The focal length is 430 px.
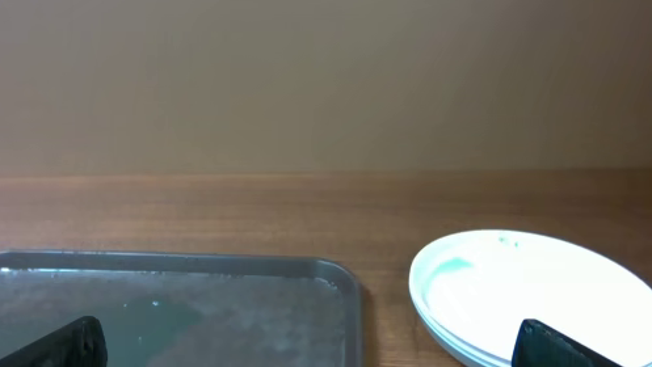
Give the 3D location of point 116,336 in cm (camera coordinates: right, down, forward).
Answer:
(-17.1, 12.5, 33.9)

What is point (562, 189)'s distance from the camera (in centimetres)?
56.9

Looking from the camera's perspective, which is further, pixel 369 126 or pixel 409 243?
pixel 369 126

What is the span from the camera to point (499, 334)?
13.17 inches

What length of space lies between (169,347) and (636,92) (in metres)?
0.643

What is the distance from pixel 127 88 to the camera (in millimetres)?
580

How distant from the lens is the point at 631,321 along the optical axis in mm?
329

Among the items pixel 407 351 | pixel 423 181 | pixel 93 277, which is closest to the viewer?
pixel 407 351

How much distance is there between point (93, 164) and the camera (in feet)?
2.078

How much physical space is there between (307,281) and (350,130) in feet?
0.887

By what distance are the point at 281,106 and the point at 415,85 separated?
18.4cm

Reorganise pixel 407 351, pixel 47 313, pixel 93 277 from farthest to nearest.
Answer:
1. pixel 93 277
2. pixel 47 313
3. pixel 407 351

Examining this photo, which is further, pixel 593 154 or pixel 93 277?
pixel 593 154

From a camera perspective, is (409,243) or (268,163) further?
(268,163)

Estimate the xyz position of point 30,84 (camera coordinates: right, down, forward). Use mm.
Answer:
(-416, -140, 578)

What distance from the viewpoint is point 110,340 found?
33.6cm

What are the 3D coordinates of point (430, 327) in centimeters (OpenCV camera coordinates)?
(7.8, 10.7, 32.2)

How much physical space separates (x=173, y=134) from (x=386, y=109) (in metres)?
0.307

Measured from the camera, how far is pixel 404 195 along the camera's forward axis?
0.558 m

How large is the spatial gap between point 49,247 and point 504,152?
599 mm

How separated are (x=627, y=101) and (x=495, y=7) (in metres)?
0.231

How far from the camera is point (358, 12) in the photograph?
0.535 meters

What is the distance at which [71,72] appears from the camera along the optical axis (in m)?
0.570
